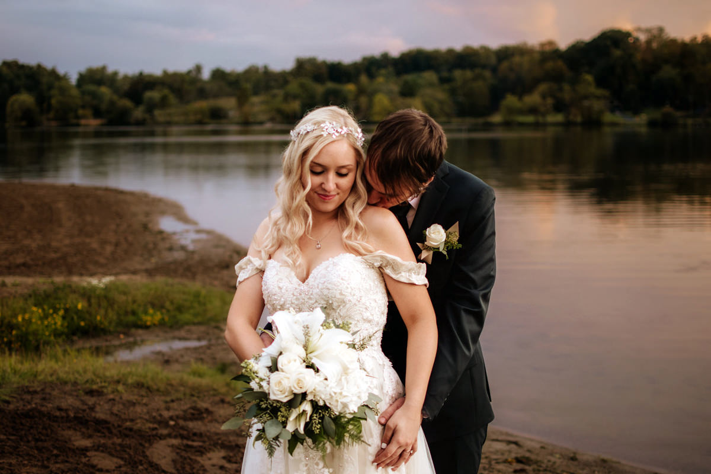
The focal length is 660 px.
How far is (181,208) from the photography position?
82.7 feet

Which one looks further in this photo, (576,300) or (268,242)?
(576,300)

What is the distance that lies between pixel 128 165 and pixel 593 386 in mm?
43304

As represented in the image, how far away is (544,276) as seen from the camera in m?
15.0

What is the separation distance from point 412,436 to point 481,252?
3.04 ft

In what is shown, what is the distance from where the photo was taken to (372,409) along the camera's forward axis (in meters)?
2.64

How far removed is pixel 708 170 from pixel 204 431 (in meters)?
38.3

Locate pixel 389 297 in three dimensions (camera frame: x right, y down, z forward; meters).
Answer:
(0.16, 0.29, 3.19)

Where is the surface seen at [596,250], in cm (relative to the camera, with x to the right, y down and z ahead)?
(657, 36, 1794)

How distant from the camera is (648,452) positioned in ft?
23.4

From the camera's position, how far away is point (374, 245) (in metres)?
3.04

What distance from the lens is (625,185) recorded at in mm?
32062

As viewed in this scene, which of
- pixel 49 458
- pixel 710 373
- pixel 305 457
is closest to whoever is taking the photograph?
pixel 305 457

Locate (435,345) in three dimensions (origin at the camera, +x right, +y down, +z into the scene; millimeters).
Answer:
(356, 483, 2943)

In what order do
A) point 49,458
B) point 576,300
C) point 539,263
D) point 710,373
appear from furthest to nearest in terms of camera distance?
1. point 539,263
2. point 576,300
3. point 710,373
4. point 49,458

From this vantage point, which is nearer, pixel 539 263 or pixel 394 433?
pixel 394 433

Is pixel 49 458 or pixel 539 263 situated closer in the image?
pixel 49 458

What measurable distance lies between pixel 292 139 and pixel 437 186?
73 centimetres

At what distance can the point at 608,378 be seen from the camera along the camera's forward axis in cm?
923

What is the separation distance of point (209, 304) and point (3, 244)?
8616 mm

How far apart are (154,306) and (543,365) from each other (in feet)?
19.6

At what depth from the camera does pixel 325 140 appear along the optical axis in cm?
294

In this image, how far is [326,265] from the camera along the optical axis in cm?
299
